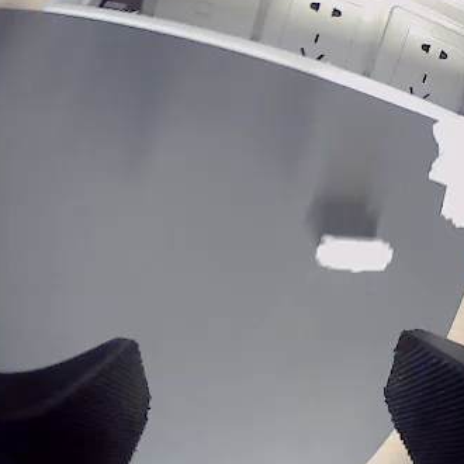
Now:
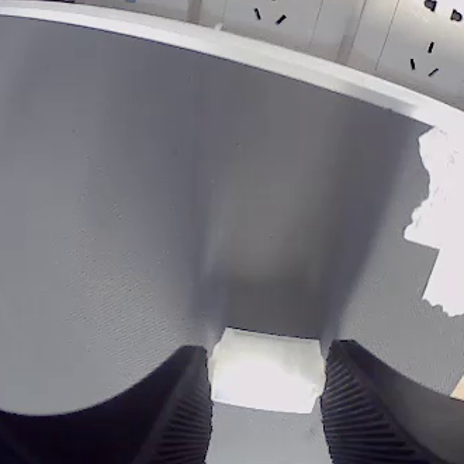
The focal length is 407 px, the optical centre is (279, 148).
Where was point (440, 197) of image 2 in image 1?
[446, 158]
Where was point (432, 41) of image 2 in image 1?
[425, 74]
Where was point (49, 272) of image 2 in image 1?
[212, 216]
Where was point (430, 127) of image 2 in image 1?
[436, 121]
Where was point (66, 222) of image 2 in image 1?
[234, 178]
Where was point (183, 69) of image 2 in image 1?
[315, 88]
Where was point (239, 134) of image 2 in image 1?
[348, 124]
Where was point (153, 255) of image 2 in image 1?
[300, 192]
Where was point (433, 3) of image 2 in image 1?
[428, 46]
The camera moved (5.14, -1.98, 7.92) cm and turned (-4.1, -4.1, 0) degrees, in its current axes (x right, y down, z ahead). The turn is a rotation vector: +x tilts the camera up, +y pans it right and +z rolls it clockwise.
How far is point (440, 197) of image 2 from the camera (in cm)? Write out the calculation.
Match in image 1: (446, 158)
Lens distortion: too large to triangulate
Depth by eye ≈ 8.9 cm
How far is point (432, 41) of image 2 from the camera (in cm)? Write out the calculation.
Match in image 1: (425, 74)
Lens distortion: too large to triangulate
Depth by eye ≈ 20.1 cm
